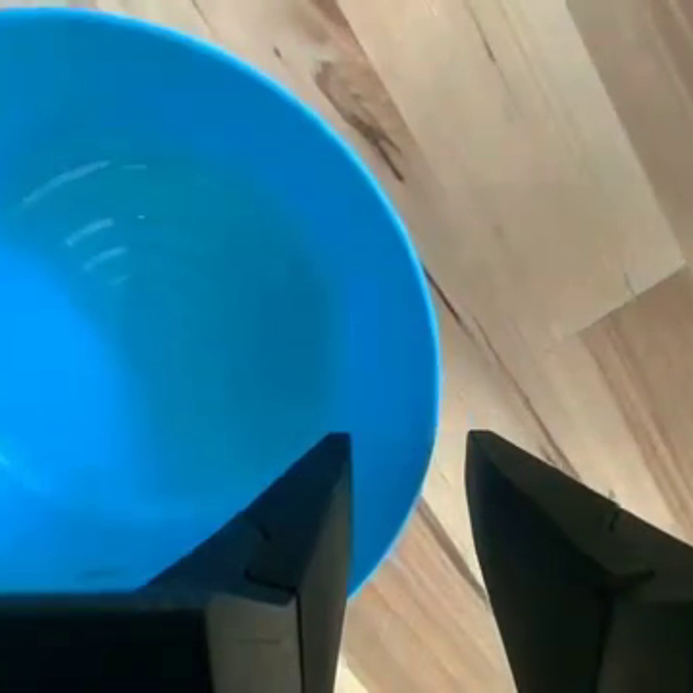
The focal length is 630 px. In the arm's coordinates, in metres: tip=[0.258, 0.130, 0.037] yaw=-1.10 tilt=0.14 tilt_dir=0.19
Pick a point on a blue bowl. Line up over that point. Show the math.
Blue bowl: pixel (79, 291)
Going straight down, the gripper lands at: (395, 382)
Gap right in the image ≈ -0.074 m
Gap up in the image ≈ 0.024 m
Image right, in the arm's axes = (cos(yaw), sin(yaw)) = (cos(-1.10), sin(-1.10)) = (0.454, -0.891)
Image up, in the arm's axes = (-sin(yaw), cos(yaw)) = (0.891, 0.454)
Move = gap right × image right + gap up × image up = -0.074 × (0.454, -0.891) + 0.024 × (0.891, 0.454) = (-0.012, 0.077) m
Target = tip + move = (0.258, 0.130) + (-0.012, 0.077) = (0.246, 0.207) m
Length of the move = √((-0.012)² + 0.077²) = 0.078 m
Already lined up (within 0.02 m)? 0.078 ≥ 0.02, so no
